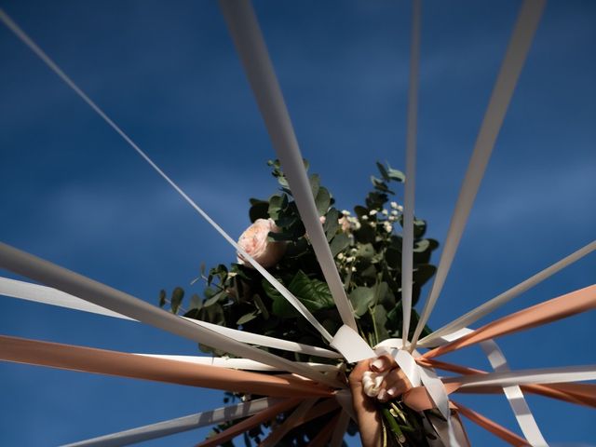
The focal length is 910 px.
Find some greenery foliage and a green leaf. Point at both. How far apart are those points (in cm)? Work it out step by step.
Greenery foliage: pixel (304, 277), depth ≈ 125.9 cm
Green leaf: pixel (311, 292), depth ≈ 125.8 cm
Difference in the image plane ≈ 2.2 cm
Depth difference = 125.9 - 125.8 = 0.1 cm
Distance = √(difference in the image plane² + depth difference²) = √(2.2² + 0.1²) = 2.2 cm
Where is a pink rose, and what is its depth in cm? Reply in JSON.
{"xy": [261, 243], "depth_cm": 133.3}
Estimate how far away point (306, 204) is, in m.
0.96
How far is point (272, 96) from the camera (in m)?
0.86
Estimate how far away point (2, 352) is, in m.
0.94
